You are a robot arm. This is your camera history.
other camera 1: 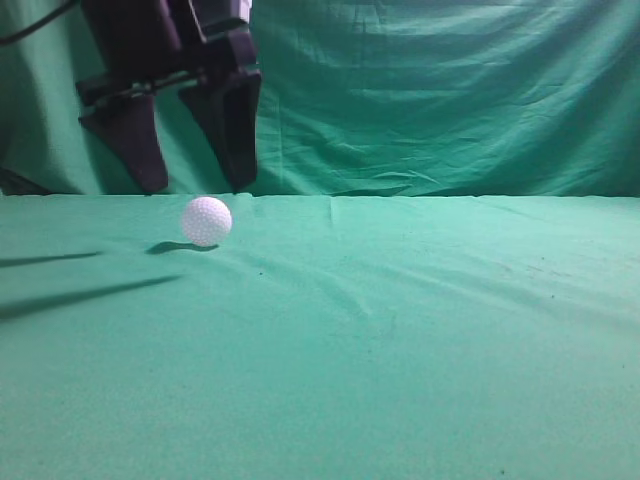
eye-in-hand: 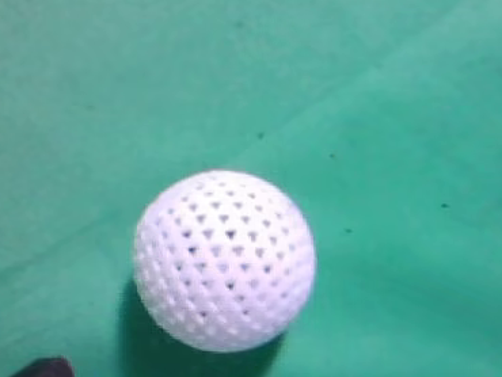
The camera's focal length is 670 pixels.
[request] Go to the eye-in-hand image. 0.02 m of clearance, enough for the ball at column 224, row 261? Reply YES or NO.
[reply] NO
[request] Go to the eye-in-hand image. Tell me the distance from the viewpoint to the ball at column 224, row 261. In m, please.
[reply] 0.129 m
